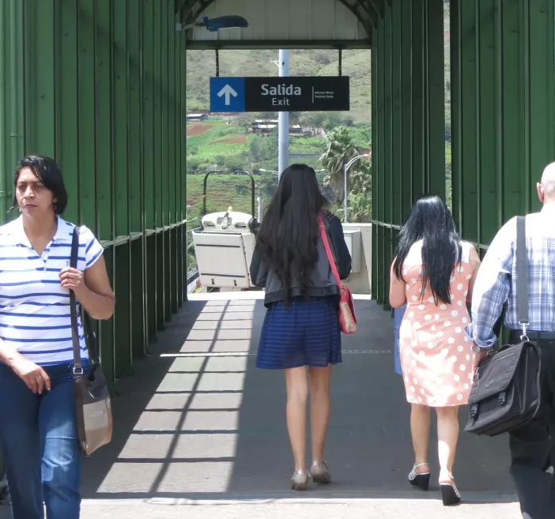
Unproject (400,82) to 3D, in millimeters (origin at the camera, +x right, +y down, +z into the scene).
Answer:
(1726, -2484, 19946)

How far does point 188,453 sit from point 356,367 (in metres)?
5.20

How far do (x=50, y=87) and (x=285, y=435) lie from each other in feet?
9.72

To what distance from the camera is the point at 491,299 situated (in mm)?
5538

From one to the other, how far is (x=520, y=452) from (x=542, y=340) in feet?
1.45

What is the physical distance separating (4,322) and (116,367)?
27.6 ft

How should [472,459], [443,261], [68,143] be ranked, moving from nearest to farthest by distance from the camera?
[443,261], [472,459], [68,143]

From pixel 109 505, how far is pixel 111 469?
3.87ft

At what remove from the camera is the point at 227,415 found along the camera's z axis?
1094 cm

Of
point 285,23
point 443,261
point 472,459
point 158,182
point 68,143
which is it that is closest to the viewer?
point 443,261

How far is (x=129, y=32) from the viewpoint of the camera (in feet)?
47.6

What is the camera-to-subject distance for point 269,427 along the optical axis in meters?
10.2

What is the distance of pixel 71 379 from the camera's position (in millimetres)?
5122

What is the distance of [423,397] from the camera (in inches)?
295

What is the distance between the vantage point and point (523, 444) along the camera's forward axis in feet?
18.1

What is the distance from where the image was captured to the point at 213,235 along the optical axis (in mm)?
31728

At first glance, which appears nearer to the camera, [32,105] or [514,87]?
[32,105]

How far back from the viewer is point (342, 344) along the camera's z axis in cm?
1797

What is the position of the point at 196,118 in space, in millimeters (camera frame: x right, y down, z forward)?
(-1818, -3155, 31872)

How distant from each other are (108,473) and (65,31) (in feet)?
12.4

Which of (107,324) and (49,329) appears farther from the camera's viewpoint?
(107,324)

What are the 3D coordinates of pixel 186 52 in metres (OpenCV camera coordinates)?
(-1.57, -3.56, 24.35)

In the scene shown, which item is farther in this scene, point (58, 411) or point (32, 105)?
point (32, 105)
